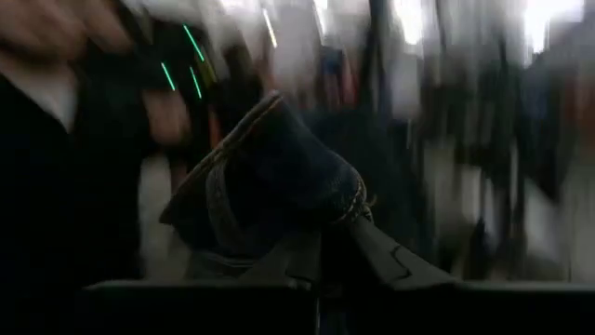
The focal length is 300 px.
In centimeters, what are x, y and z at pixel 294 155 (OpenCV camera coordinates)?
(-0.2, -0.4, 8.9)

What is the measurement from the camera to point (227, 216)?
3.87 inches

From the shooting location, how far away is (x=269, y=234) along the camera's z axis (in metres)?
0.096

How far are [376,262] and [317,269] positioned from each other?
0.045 ft

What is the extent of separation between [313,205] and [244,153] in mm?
26

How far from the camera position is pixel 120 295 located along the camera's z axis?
1.33 inches

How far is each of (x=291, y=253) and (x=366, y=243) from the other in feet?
0.065

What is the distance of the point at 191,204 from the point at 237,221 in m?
0.018

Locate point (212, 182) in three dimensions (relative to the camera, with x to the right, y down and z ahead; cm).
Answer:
(-2.9, 0.4, 9.8)

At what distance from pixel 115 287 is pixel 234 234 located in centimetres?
6.5

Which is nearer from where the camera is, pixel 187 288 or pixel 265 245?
pixel 187 288

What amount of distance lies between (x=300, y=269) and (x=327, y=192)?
31 millimetres

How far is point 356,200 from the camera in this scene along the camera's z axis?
0.297 feet

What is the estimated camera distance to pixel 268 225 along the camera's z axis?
0.095 m

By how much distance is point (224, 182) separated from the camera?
9.6cm

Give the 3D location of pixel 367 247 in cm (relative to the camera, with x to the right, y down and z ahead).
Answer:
(1.6, 1.9, 7.3)

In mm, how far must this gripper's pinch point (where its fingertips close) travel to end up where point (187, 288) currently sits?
79

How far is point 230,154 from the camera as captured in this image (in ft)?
0.307

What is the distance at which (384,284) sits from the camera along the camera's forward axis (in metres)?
0.060

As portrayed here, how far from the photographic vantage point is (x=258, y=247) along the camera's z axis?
0.098m

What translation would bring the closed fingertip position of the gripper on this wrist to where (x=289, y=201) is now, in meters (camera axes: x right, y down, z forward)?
(-0.014, -0.009, -0.019)
